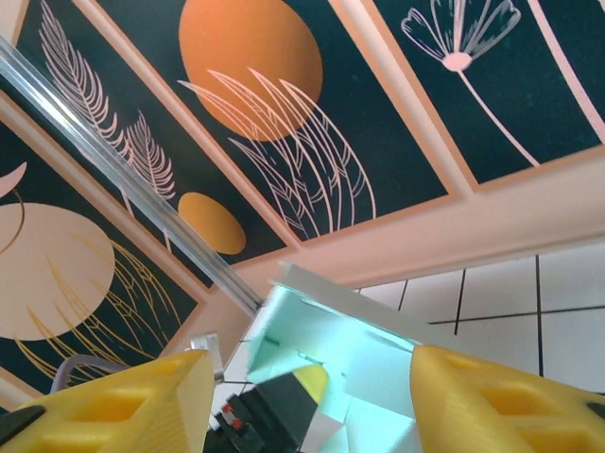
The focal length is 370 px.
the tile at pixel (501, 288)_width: 0.091 metres
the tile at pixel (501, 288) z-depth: 0.499 metres
